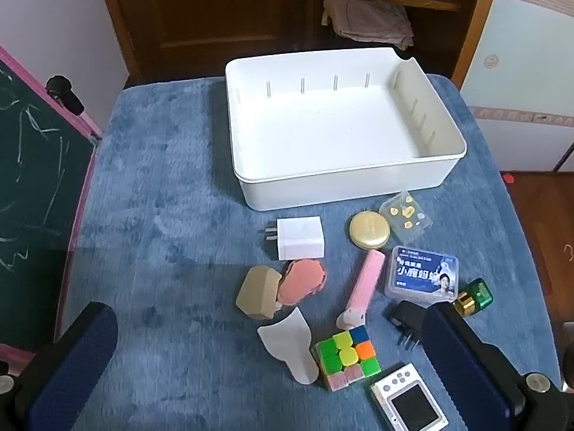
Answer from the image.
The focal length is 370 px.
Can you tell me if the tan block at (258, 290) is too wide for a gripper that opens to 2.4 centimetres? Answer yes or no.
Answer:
yes
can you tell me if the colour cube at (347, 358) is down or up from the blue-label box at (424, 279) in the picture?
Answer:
down
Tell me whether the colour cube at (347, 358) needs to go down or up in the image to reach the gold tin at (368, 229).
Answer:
up
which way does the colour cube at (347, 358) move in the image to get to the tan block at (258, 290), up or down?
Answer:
up
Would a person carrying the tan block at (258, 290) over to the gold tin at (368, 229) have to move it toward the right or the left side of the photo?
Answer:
right
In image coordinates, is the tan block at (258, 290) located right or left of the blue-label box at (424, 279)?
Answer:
left
